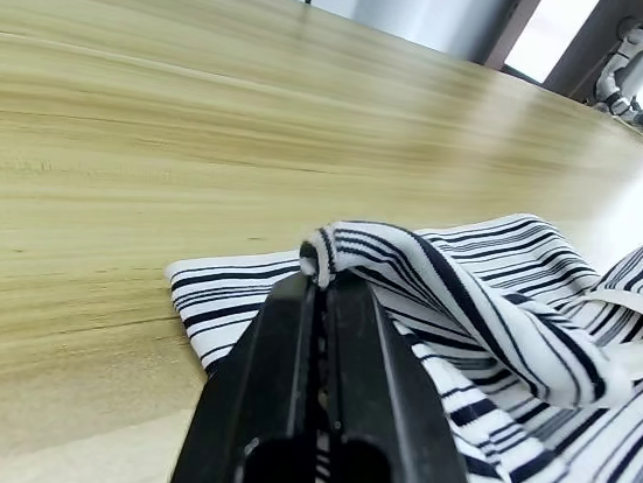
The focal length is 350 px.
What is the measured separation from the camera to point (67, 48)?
25.9 centimetres

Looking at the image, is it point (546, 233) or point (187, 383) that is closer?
point (187, 383)

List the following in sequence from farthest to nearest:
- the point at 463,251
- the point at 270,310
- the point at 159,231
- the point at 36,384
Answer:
the point at 463,251, the point at 159,231, the point at 36,384, the point at 270,310

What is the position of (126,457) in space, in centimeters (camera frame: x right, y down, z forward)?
(-5.7, 6.4, 10.3)

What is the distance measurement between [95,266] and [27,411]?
2.10 inches

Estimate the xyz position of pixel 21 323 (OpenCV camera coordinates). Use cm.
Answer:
(-9.6, 2.7, 11.5)

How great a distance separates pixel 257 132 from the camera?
0.26 metres

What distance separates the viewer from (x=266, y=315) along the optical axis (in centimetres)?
7.4

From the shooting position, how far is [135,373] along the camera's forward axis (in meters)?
0.12

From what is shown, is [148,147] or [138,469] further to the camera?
[148,147]

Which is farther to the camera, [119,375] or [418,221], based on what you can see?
[418,221]

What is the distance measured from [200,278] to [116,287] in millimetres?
29

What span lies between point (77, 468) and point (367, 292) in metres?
0.10

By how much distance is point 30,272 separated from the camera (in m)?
0.13

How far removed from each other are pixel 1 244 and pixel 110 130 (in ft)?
0.32

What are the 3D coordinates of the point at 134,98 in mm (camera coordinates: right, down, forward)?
(-121, -92, 239)

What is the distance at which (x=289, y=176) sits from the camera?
0.771 feet

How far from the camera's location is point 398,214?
0.25 m

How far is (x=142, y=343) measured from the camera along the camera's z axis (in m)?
0.12

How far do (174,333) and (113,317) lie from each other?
0.068 feet

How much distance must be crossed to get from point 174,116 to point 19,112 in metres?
0.08

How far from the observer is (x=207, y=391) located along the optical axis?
62 mm

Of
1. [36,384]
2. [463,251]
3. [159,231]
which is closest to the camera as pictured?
[36,384]
